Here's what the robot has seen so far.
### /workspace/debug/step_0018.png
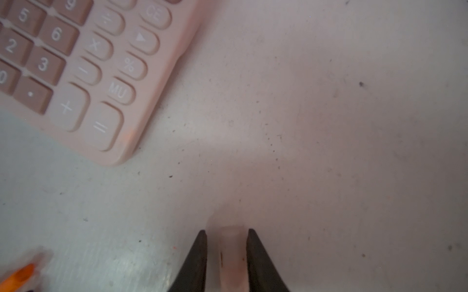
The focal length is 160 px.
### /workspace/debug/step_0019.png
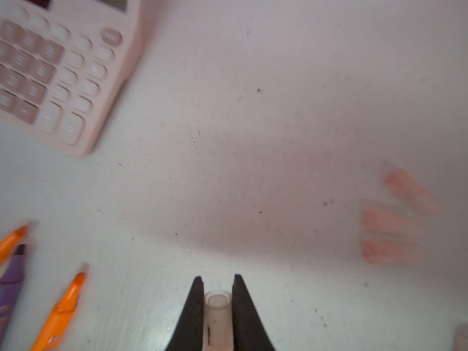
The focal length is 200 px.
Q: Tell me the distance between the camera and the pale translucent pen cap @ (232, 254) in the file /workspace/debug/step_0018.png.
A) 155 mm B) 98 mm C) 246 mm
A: B
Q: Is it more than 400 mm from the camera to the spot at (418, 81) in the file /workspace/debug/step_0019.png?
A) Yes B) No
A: B
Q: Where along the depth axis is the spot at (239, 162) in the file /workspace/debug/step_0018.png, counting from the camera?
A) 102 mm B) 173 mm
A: A
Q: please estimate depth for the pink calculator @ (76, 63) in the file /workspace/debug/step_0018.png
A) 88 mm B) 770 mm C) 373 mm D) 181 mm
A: A
